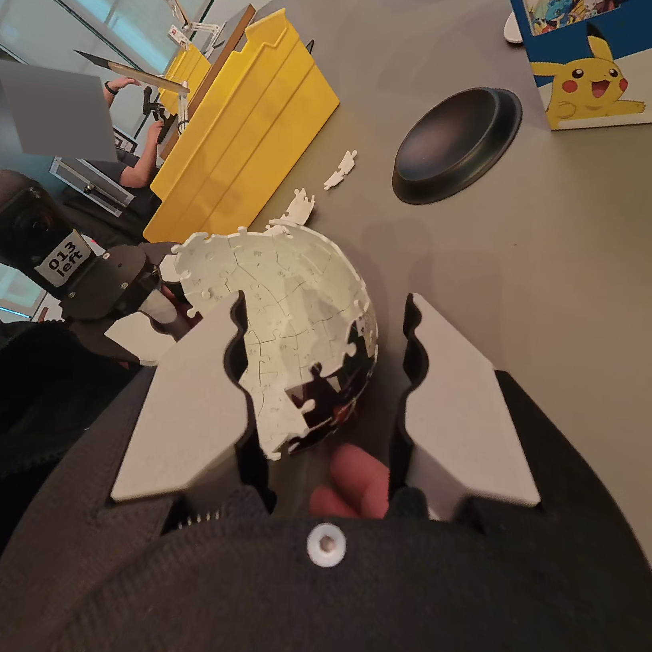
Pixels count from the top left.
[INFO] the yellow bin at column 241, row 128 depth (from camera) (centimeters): 36
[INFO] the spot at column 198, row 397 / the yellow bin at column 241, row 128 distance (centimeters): 37
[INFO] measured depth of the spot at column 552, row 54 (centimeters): 14
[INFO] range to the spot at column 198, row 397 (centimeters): 8
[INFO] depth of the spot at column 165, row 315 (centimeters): 27
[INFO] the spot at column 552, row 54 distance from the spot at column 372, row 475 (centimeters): 20
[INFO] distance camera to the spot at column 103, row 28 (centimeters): 351
